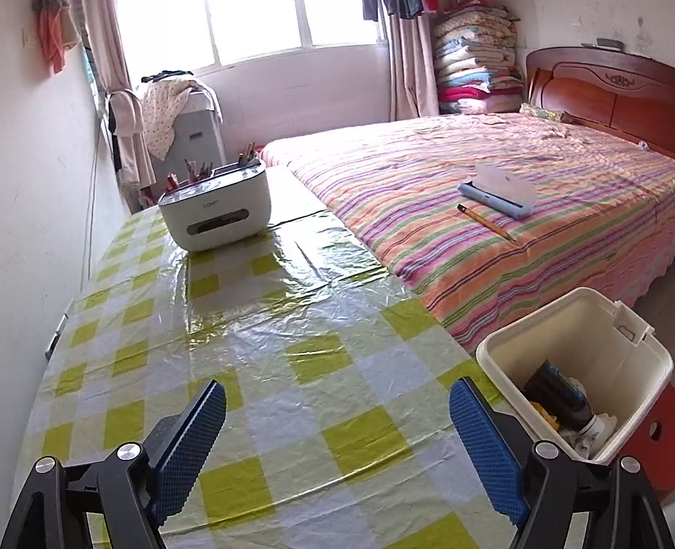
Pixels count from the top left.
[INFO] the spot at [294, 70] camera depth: 2388 millimetres
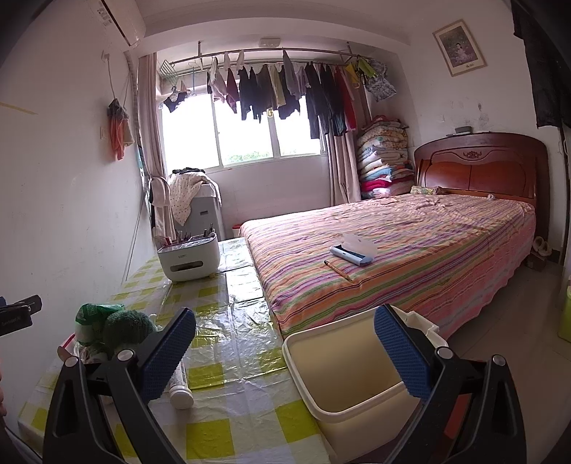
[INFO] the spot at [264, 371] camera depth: 268 millimetres
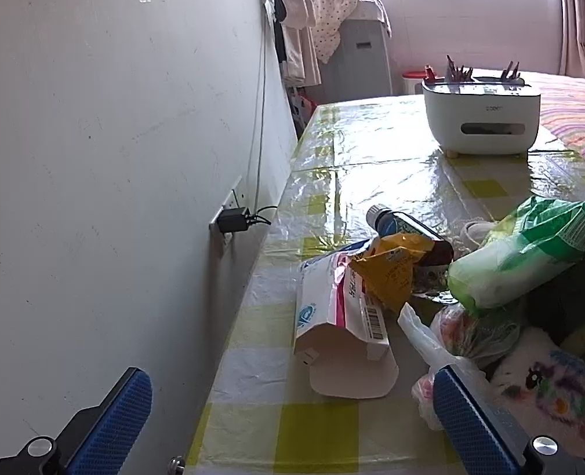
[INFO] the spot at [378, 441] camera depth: 201 millimetres
